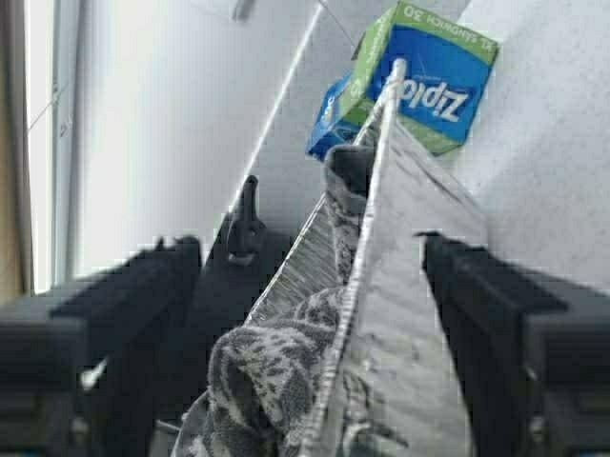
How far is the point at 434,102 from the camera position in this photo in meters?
0.374

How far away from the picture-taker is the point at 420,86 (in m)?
0.369

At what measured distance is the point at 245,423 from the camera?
294 millimetres

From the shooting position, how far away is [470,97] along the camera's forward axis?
38.6 cm

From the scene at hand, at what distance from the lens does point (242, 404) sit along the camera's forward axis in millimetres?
298

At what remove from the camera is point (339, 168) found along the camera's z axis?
27.8 cm

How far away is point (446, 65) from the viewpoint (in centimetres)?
37.2

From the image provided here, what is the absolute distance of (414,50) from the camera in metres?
0.358

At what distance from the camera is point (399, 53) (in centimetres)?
35.7
